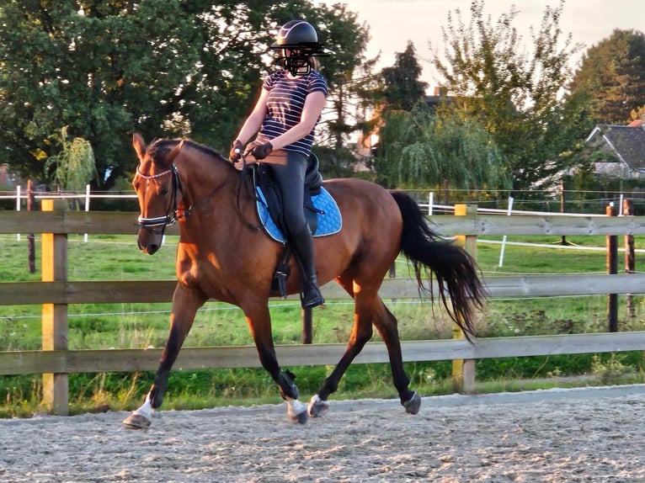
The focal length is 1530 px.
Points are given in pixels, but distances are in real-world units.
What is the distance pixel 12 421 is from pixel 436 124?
4976 centimetres

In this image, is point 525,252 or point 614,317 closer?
point 614,317

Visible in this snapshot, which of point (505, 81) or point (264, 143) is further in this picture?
point (505, 81)

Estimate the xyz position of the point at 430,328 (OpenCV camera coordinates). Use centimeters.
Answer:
(108, 87, 1525)

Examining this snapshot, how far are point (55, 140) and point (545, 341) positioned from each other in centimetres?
4827

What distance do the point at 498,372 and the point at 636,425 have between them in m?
4.46

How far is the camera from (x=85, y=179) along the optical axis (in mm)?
48187

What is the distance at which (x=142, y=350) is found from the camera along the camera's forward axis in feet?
36.2

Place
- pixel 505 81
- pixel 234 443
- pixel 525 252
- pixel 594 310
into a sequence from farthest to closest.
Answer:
1. pixel 505 81
2. pixel 525 252
3. pixel 594 310
4. pixel 234 443

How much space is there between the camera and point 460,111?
58312 millimetres

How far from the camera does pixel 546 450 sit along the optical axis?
8.82 m

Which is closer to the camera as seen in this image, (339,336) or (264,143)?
(264,143)

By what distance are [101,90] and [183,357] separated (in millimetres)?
49924

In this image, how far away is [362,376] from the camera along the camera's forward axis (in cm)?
1385

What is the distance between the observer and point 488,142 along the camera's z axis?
53.3 metres

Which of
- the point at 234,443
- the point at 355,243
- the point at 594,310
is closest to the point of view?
the point at 234,443

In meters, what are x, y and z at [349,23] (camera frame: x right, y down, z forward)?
(1.22, -10.02, 70.19)

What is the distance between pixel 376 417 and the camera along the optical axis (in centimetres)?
1072

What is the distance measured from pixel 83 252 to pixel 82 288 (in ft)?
64.6

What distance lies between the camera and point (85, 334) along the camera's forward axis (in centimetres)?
1537

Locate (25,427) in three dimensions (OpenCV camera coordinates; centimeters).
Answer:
(-187, 117, 962)

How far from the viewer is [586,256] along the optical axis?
3412cm

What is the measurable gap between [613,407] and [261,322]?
120 inches
